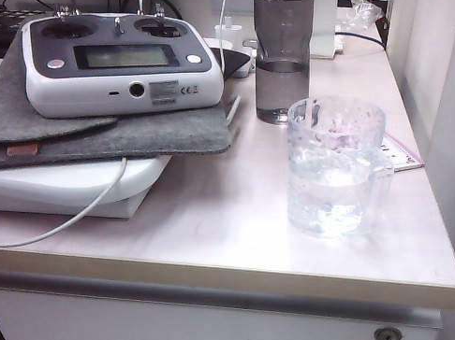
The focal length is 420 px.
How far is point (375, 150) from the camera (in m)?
0.33
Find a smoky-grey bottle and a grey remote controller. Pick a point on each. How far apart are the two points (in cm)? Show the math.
Smoky-grey bottle: at (282, 54), depth ≈ 51.6 cm
Grey remote controller: at (120, 63), depth ≈ 38.3 cm
Gap across the image ≈ 15.5 cm
Depth gap = 51.6 - 38.3 = 13.3 cm
Distance = √(gap across the image² + depth gap²) = √(15.5² + 13.3²) = 20.4 cm
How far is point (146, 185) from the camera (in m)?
0.34
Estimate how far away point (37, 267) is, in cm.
35.2
